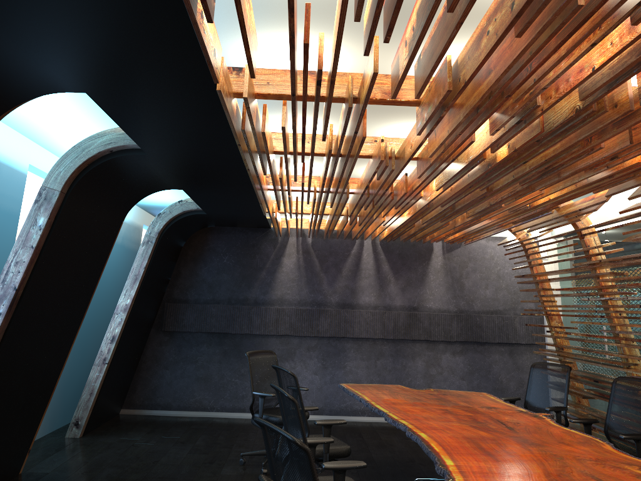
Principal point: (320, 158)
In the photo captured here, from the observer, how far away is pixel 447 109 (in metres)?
3.22

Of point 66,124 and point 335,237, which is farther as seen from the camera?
point 335,237

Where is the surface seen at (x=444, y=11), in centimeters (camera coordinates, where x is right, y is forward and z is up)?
(56, 248, 66)

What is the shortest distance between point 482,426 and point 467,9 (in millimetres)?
3992

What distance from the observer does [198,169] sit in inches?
213

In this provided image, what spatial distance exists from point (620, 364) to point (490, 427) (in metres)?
2.15

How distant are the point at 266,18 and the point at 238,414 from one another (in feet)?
24.1

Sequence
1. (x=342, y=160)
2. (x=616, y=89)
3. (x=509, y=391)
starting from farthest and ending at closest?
(x=509, y=391), (x=342, y=160), (x=616, y=89)

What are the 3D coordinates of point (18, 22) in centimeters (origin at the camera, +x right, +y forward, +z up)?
(-146, 265, 65)

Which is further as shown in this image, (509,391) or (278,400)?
(509,391)

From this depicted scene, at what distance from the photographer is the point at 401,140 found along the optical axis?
4.95m

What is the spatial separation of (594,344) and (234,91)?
7423 millimetres

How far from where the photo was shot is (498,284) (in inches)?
376

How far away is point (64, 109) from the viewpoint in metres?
5.44

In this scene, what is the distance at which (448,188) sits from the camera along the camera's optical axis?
18.7 feet

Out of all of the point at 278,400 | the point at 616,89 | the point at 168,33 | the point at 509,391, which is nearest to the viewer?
the point at 168,33

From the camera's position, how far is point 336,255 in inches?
377

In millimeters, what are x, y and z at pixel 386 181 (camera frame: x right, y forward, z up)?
(615, 5115, -216)

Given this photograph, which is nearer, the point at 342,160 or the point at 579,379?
the point at 342,160

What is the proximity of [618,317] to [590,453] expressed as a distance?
7.26 ft

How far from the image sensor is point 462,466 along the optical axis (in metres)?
3.52

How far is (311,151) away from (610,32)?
234 centimetres

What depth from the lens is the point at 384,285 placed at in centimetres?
946
